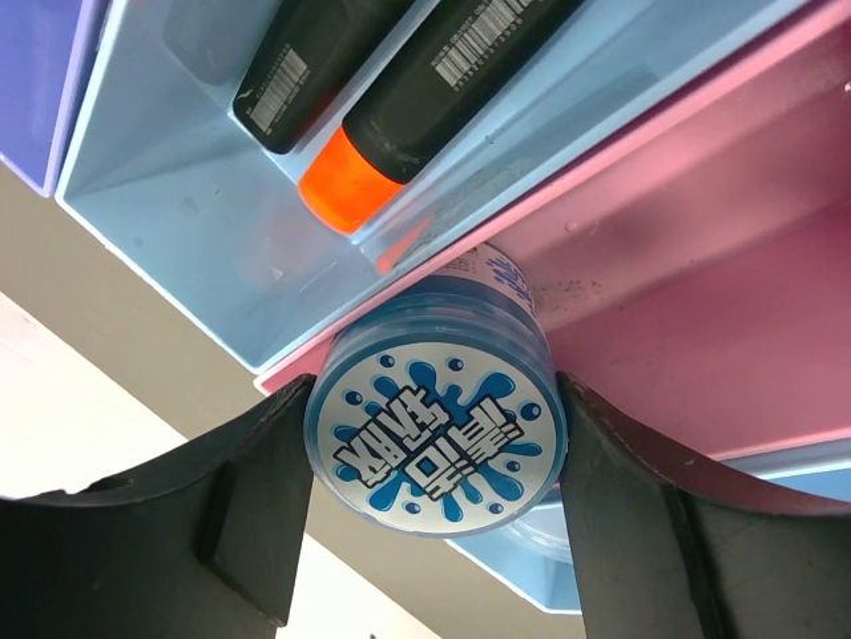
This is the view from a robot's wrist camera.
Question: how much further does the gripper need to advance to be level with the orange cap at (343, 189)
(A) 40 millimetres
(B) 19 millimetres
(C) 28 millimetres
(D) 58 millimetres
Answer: D

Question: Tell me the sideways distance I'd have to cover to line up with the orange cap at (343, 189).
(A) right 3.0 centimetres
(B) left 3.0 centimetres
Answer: B

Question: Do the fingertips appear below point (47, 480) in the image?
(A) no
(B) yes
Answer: A

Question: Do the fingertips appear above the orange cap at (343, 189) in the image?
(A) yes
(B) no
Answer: B

